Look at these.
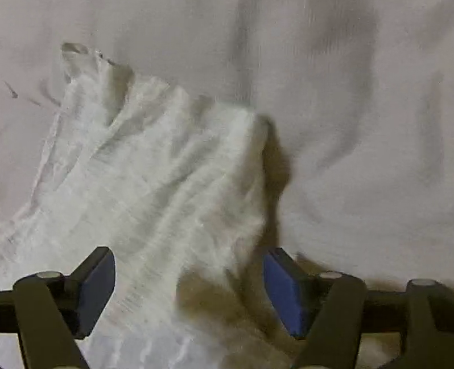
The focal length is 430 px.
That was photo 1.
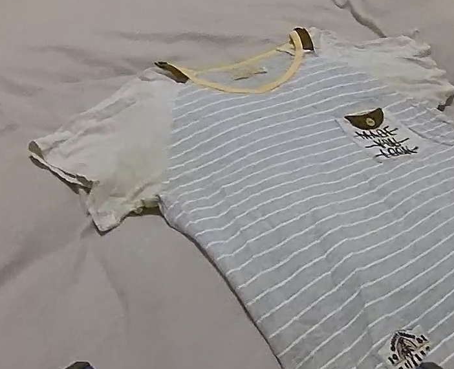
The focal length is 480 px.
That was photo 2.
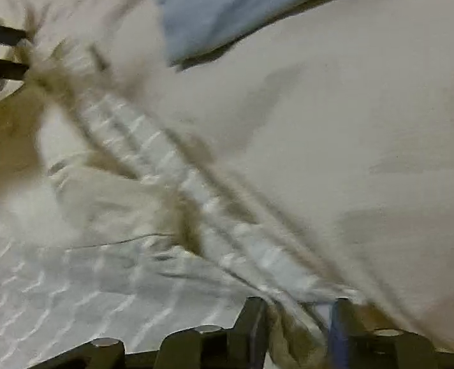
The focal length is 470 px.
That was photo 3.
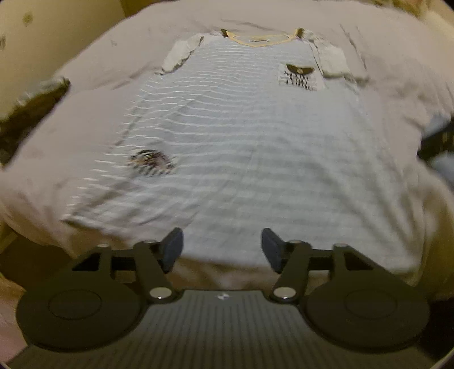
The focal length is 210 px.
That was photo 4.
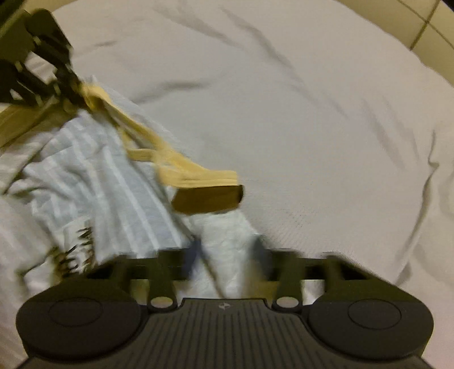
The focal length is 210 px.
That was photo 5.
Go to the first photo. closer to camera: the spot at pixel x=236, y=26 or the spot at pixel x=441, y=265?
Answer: The spot at pixel x=441, y=265.
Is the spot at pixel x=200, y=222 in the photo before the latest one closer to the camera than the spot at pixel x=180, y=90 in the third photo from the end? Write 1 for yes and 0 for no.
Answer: 1
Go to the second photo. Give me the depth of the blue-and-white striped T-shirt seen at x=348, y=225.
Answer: Approximately 497 mm.
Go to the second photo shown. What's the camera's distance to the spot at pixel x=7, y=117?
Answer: Approximately 610 mm.
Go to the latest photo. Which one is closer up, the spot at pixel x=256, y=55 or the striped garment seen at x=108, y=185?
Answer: The striped garment seen at x=108, y=185.
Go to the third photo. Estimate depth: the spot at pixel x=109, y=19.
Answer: Approximately 369 mm.
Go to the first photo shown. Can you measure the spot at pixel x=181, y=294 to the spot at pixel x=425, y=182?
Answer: Approximately 83 mm.
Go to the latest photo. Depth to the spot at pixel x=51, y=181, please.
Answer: Approximately 128 mm.
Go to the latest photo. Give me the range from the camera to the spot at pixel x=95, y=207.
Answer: Approximately 134 mm.
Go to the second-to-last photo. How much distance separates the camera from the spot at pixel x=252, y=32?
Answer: Approximately 465 mm.
